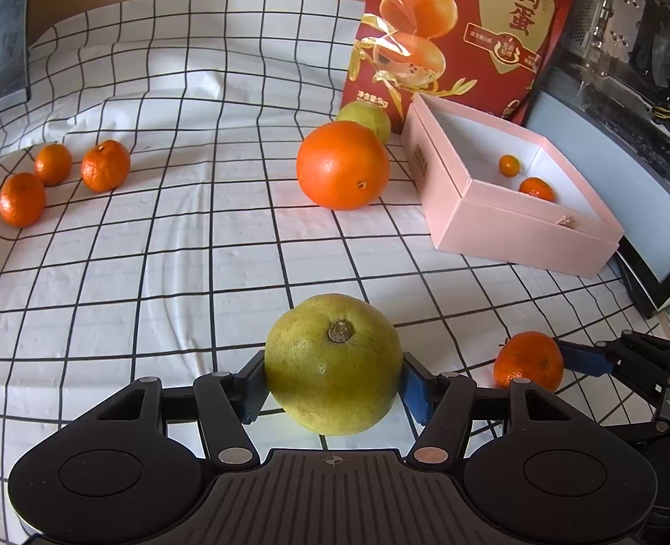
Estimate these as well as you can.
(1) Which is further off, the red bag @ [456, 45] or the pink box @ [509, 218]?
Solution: red bag
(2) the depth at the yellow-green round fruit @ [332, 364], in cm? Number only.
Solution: 10.6
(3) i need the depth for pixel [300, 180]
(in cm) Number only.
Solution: 23.3
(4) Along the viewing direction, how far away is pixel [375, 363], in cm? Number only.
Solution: 10.9
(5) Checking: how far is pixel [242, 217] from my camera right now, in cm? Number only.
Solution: 23.7
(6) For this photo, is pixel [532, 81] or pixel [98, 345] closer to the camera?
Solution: pixel [98, 345]
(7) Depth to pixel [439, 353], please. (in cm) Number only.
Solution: 18.8
